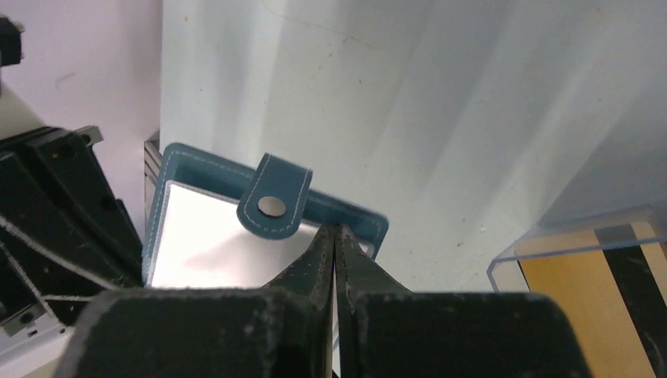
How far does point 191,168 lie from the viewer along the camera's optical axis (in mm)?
142

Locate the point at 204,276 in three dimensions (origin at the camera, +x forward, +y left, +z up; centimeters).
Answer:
(16.4, 6.4, -4.2)

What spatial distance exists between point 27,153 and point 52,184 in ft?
0.059

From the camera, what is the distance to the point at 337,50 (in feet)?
0.894

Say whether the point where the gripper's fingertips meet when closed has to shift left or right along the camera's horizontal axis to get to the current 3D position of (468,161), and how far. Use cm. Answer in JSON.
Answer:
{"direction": "right", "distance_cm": 8.4}

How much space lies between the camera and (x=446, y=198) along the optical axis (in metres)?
0.230

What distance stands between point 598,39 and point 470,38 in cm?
6.3

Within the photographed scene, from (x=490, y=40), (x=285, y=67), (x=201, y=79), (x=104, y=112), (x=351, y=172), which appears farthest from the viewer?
(x=104, y=112)

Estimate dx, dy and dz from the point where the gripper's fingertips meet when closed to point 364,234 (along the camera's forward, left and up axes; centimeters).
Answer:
(-0.3, -1.3, -0.2)

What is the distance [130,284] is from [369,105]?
0.638ft

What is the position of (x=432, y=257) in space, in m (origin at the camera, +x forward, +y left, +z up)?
(0.246, -0.070, -0.049)

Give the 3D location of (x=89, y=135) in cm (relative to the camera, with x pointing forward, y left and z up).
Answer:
(19.2, 14.1, 3.1)

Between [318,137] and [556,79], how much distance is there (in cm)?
18.7

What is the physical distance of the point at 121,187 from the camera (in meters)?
0.681

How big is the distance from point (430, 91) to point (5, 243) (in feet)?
0.811

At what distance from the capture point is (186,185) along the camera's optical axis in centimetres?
14.2

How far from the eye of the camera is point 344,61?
270mm

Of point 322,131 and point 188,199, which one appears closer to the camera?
point 188,199

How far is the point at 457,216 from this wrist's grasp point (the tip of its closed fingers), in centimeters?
11.2

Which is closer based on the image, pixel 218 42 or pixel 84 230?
pixel 84 230

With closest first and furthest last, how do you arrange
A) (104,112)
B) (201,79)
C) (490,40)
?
(490,40)
(201,79)
(104,112)

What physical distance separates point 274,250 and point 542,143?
0.153 m

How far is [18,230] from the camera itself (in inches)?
5.97

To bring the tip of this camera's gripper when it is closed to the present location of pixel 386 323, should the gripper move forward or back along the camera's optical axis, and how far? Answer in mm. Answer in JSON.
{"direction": "back", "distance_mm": 117}

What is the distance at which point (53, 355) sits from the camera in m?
0.366

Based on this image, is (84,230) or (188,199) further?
(84,230)

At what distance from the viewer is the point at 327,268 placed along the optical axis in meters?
0.095
